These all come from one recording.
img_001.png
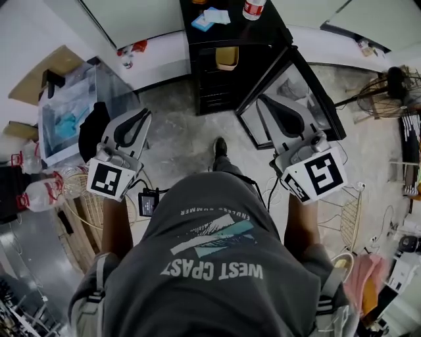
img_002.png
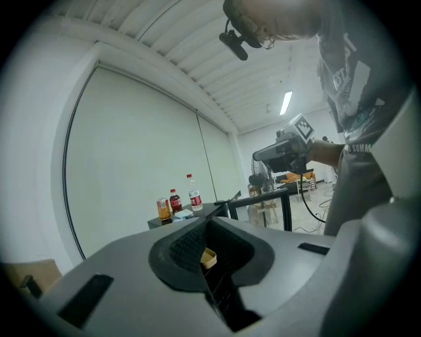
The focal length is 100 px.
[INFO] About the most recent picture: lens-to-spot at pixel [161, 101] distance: 1091 mm.
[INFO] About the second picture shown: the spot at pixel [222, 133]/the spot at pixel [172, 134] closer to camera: The spot at pixel [172, 134].
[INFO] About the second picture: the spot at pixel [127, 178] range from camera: 633 mm.
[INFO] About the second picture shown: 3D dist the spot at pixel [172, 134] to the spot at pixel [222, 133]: 1942 mm.
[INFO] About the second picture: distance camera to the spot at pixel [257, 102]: 2239 mm.
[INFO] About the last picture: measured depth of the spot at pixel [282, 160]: 242 mm.
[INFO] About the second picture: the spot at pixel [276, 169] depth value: 261 mm.
